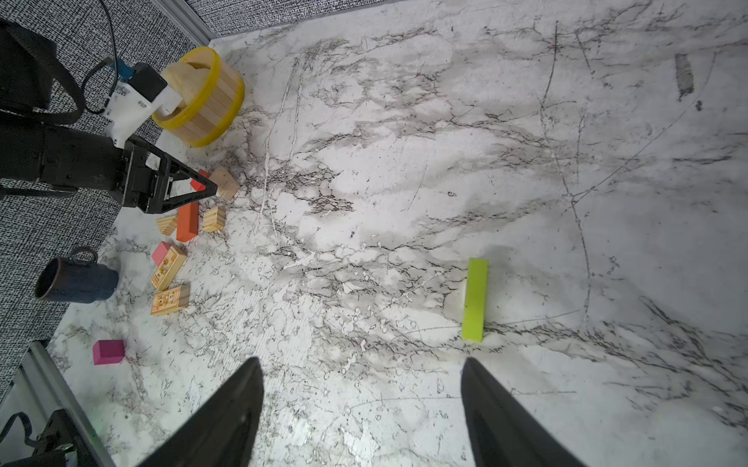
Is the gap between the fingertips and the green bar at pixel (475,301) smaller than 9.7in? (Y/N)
Y
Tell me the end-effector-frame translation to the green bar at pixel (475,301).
right: 3.5in, then down: 2.1in, then forward: 3.7in
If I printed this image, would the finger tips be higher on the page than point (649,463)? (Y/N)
Y
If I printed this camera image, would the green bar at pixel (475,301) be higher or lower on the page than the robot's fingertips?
higher
